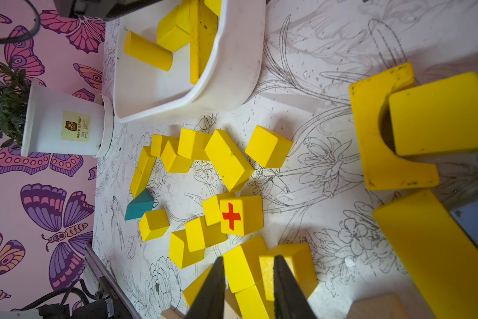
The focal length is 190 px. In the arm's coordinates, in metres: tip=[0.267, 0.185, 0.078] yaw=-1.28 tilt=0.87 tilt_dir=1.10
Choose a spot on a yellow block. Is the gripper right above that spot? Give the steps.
Yellow block: pixel (468, 296)
Where the gripper would land: (306, 236)
Error right in the picture ≈ 0.082 m
Error up in the picture ≈ -0.007 m
Picture right, in the arm's axes = (cos(yaw), sin(yaw)) = (cos(-1.28), sin(-1.28)) = (0.287, -0.958)
Picture up, in the arm's axes = (-sin(yaw), cos(yaw)) = (0.958, 0.287)
Move = error right · picture right + error up · picture up = 0.082 · (0.287, -0.958) + (-0.007) · (0.958, 0.287) = (0.017, -0.081) m
Target = tip + move = (0.267, 0.185) + (0.017, -0.081) = (0.284, 0.104) m
Distance to move = √(0.017² + (-0.081)²) = 0.083 m
Lined up (within 0.02 m)? 0.083 ≥ 0.02, so no
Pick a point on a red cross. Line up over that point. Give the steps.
Red cross: pixel (233, 217)
Where the gripper would land: (306, 236)
Error right in the picture ≈ -0.052 m
Error up in the picture ≈ 0.012 m
Picture right, in the arm's axes = (cos(yaw), sin(yaw)) = (cos(-1.28), sin(-1.28)) = (0.287, -0.958)
Picture up, in the arm's axes = (-sin(yaw), cos(yaw)) = (0.958, 0.287)
Move = error right · picture right + error up · picture up = -0.052 · (0.287, -0.958) + 0.012 · (0.958, 0.287) = (-0.003, 0.053) m
Target = tip + move = (0.267, 0.185) + (-0.003, 0.053) = (0.264, 0.238) m
Distance to move = √((-0.003)² + 0.053²) = 0.053 m
Already lined up (within 0.02 m)? 0.053 ≥ 0.02, so no
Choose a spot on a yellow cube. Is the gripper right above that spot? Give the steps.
Yellow cube: pixel (231, 165)
Where the gripper would land: (306, 236)
Error right in the picture ≈ -0.068 m
Error up in the picture ≈ 0.055 m
Picture right, in the arm's axes = (cos(yaw), sin(yaw)) = (cos(-1.28), sin(-1.28)) = (0.287, -0.958)
Picture up, in the arm's axes = (-sin(yaw), cos(yaw)) = (0.958, 0.287)
Move = error right · picture right + error up · picture up = -0.068 · (0.287, -0.958) + 0.055 · (0.958, 0.287) = (0.033, 0.081) m
Target = tip + move = (0.267, 0.185) + (0.033, 0.081) = (0.300, 0.266) m
Distance to move = √(0.033² + 0.081²) = 0.087 m
Lined up (within 0.02 m)? 0.087 ≥ 0.02, so no
